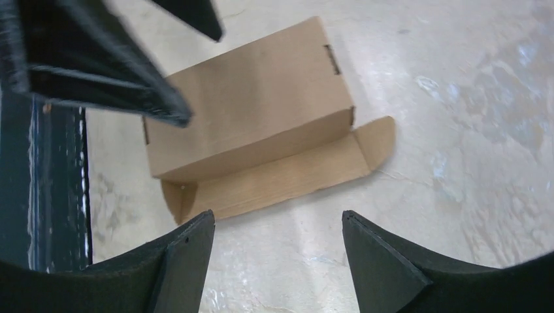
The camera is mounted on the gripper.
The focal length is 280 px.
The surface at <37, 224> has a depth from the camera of 0.311 m.
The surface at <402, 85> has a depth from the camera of 0.271 m.
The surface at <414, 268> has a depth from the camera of 0.071 m.
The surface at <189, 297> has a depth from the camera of 0.105 m.
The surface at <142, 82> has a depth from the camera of 0.149 m.
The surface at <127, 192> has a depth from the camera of 0.304 m.
